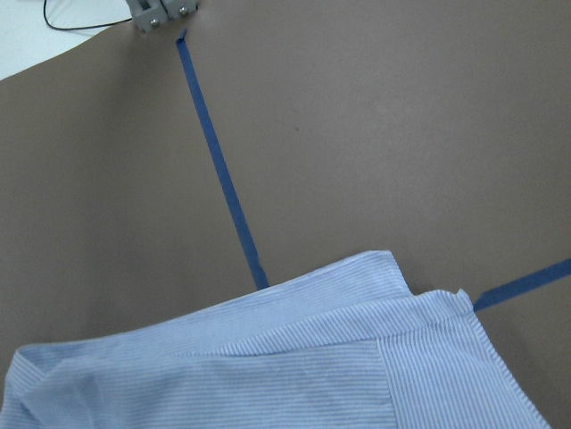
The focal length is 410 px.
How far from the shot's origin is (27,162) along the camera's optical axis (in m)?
0.40

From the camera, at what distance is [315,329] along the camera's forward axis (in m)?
0.28

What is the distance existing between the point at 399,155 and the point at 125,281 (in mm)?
241

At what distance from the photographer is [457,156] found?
0.32m

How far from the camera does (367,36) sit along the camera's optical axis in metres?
0.38

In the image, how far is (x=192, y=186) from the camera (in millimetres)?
354

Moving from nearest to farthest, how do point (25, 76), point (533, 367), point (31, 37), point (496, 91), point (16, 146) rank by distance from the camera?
point (533, 367) < point (496, 91) < point (16, 146) < point (25, 76) < point (31, 37)

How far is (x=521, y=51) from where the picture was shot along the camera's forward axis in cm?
34.6

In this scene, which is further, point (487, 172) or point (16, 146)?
point (16, 146)

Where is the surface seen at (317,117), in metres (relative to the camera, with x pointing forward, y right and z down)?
(0.358, 0.026, -0.083)

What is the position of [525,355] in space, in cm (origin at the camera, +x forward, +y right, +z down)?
(25.5, 14.9, 8.8)

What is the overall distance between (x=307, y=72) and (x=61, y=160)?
0.25 metres

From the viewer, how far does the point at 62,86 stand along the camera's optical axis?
0.43m

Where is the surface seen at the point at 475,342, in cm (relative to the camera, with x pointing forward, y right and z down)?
(25.7, 11.8, 8.1)

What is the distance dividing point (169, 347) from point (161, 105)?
227mm

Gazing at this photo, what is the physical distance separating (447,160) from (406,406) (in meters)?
0.18

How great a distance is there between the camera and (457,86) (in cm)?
34.4

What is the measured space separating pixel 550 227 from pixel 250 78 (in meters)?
0.28

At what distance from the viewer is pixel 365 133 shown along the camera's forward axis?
34.2cm

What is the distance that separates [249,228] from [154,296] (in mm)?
90

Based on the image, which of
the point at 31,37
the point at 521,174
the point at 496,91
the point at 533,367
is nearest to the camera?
the point at 533,367

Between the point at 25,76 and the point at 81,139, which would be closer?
the point at 81,139

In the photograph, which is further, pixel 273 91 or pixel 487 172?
pixel 273 91
